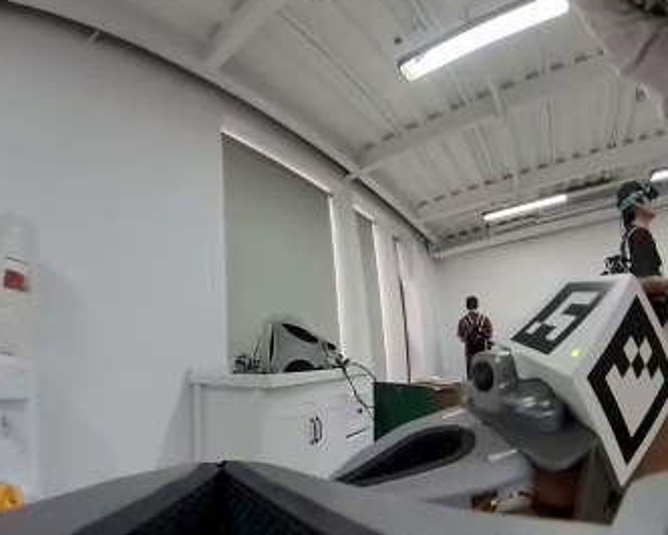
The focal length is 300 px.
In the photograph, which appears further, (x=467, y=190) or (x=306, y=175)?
(x=467, y=190)

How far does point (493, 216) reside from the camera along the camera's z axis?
4.45m

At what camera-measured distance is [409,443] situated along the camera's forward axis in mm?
168

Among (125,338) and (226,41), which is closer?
(125,338)

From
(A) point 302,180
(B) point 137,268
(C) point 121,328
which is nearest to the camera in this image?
(C) point 121,328

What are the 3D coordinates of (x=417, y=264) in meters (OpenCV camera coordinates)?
(1.294, -0.056, 4.959)

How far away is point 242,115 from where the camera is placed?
2258mm

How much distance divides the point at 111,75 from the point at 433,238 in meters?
5.10

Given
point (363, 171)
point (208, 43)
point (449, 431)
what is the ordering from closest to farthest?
point (449, 431) → point (208, 43) → point (363, 171)

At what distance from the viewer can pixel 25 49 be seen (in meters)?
0.88

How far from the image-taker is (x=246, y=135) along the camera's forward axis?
229.2 cm

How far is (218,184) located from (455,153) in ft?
9.50

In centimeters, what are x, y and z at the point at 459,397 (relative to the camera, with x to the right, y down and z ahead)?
(129.1, 121.1, 293.2)

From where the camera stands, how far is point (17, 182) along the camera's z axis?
0.80 metres

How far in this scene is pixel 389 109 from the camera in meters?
2.82

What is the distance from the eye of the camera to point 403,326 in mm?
4315

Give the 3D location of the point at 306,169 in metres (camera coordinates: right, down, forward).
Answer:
(-0.227, -0.935, 2.922)

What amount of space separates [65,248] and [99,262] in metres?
0.17

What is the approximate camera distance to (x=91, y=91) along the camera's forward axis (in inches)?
46.77

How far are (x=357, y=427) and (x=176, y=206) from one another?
1.61m

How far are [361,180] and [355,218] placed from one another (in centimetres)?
66.9

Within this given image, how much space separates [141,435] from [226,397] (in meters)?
0.43

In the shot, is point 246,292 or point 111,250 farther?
point 246,292
